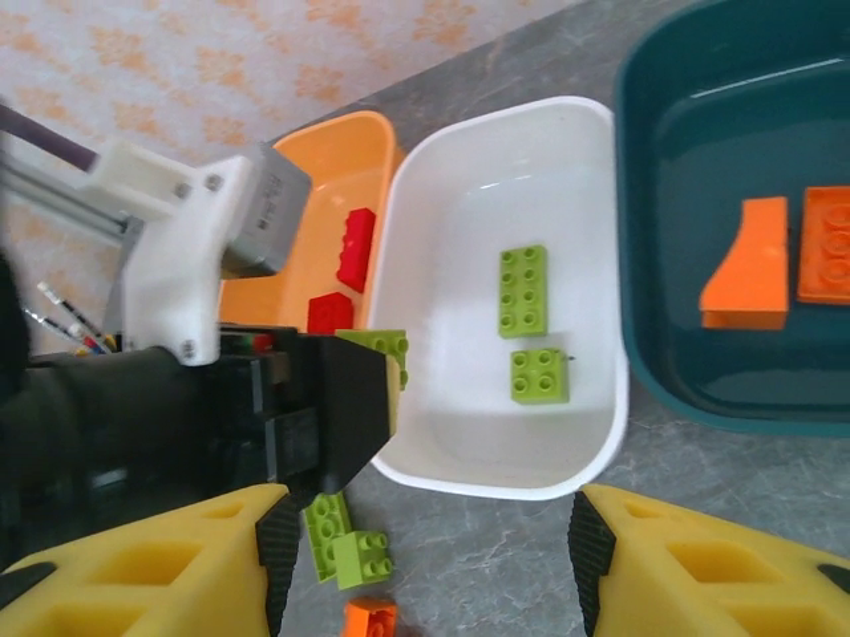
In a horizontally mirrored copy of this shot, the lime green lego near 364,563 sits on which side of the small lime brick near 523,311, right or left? right
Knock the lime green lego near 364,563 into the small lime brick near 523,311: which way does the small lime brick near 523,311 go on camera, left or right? right
